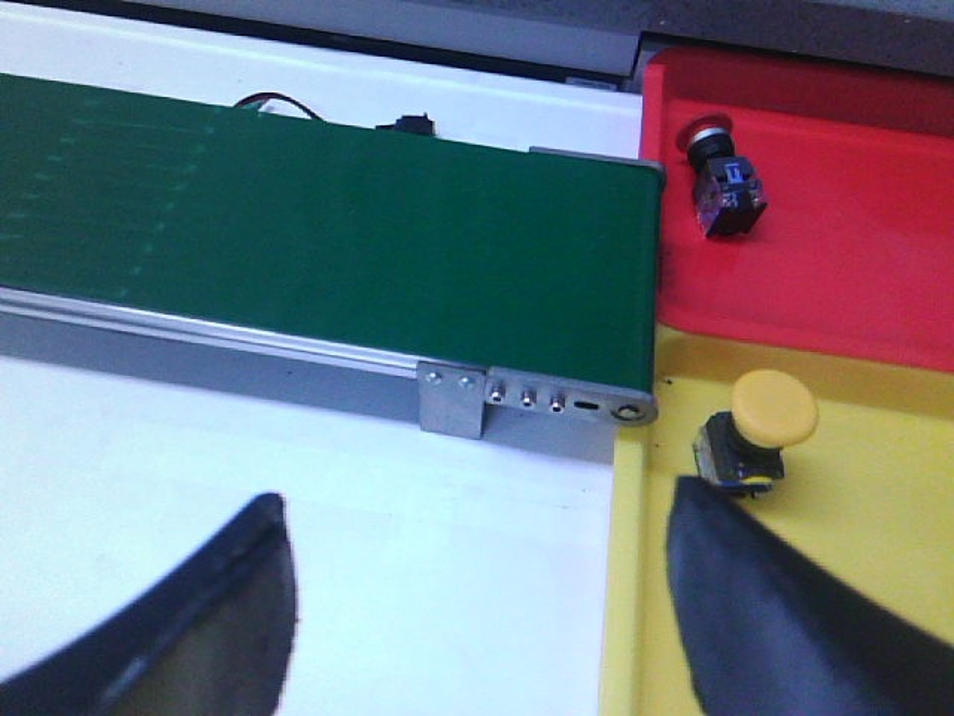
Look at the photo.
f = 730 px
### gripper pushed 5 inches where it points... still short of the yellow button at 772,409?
yep

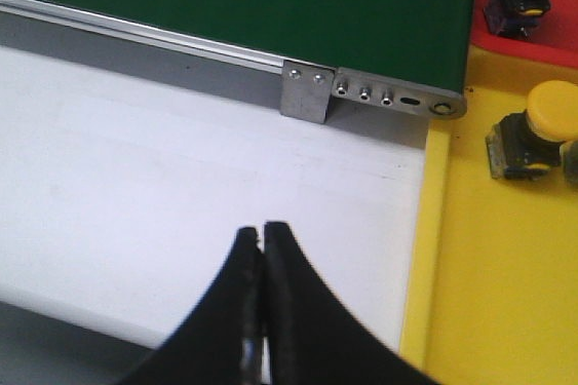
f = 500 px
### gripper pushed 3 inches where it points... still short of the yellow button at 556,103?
yep

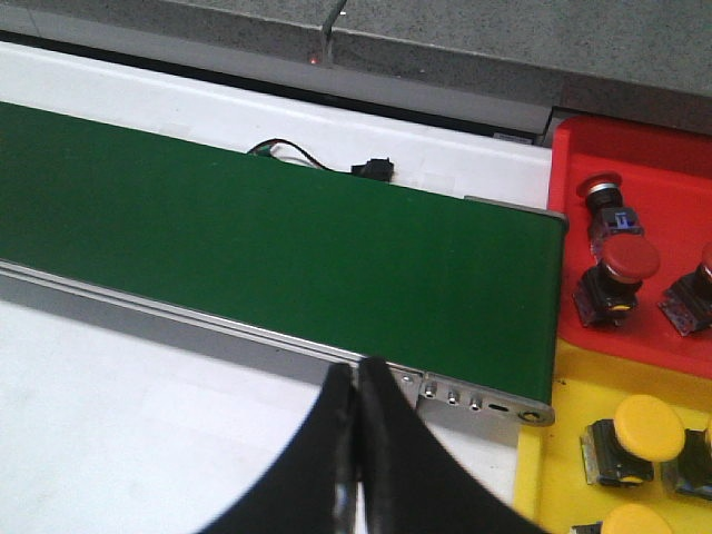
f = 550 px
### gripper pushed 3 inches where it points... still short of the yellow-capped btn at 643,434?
yep

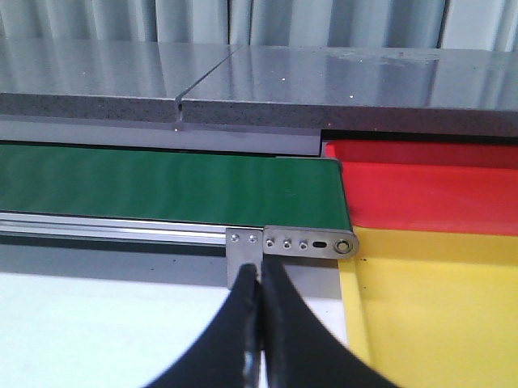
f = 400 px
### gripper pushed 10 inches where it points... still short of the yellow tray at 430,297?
nope

